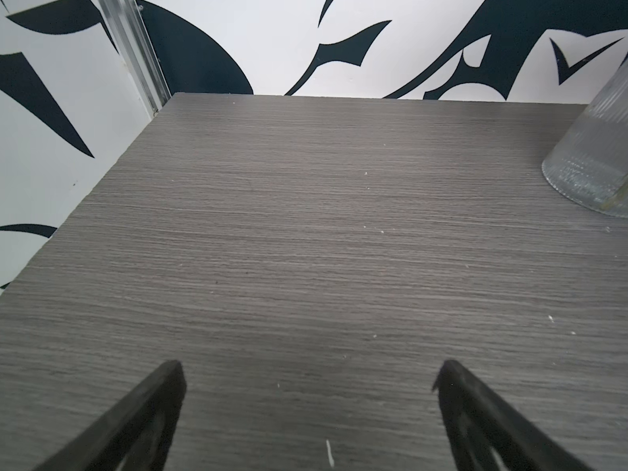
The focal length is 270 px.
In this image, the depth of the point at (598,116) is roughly 21.9 centimetres.
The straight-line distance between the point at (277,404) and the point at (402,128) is 31.0 centimetres.
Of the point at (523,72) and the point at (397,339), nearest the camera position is the point at (397,339).
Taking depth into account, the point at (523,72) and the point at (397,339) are 42.0 centimetres apart.
